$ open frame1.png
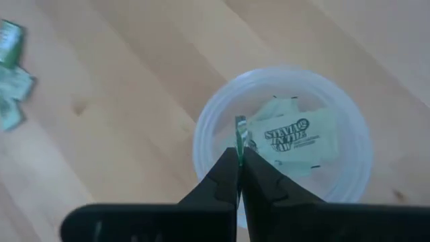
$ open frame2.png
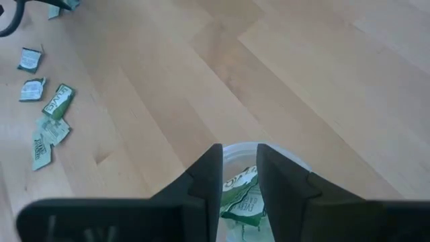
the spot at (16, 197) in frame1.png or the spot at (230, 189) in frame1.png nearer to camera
The spot at (230, 189) in frame1.png is closer to the camera.
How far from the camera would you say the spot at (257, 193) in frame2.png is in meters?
0.173 meters, roughly.
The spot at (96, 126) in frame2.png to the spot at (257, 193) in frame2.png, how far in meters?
Somewhere around 0.229 meters.
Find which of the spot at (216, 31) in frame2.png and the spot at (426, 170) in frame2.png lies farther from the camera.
That's the spot at (216, 31) in frame2.png.
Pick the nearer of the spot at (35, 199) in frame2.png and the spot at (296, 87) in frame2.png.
Should be the spot at (296, 87) in frame2.png.
